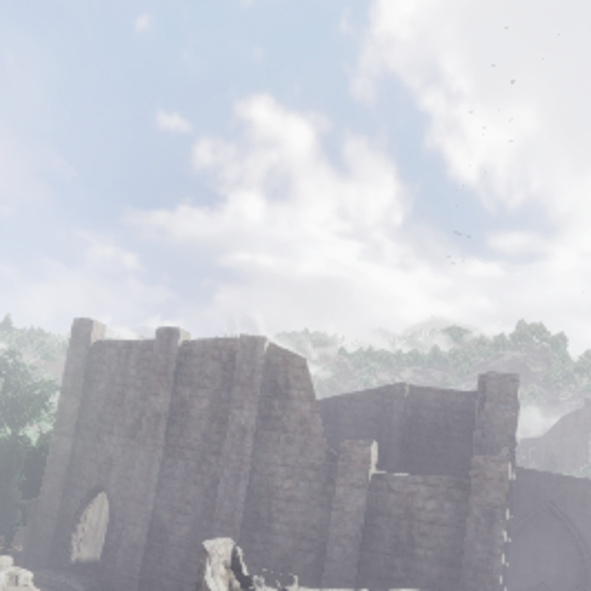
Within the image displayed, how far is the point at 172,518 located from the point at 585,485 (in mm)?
19623

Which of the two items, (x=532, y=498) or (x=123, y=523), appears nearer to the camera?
(x=123, y=523)

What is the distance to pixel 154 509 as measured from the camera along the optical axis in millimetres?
31125

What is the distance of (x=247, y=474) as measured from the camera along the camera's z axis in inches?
1192

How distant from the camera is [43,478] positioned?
108 feet

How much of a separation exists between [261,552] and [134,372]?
10.3 metres

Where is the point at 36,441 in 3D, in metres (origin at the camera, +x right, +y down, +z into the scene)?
(-16.34, 9.39, 41.91)

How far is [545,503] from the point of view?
119 ft

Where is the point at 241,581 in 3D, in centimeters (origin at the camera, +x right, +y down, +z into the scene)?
(-160, 795, 1911)

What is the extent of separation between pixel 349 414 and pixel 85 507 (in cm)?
1522

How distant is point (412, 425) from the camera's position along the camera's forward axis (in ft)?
127

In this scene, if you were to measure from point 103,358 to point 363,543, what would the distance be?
1501 centimetres

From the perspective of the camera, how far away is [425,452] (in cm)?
3826

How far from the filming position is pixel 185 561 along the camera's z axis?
30219 mm

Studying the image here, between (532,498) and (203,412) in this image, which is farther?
(532,498)

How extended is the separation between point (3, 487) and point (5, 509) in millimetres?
1440

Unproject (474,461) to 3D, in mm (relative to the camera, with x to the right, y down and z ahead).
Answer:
(6396, 6460, 28157)

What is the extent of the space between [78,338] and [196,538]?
1159 cm

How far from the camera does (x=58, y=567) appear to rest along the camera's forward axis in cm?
3161

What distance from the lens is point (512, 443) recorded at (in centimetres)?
3256
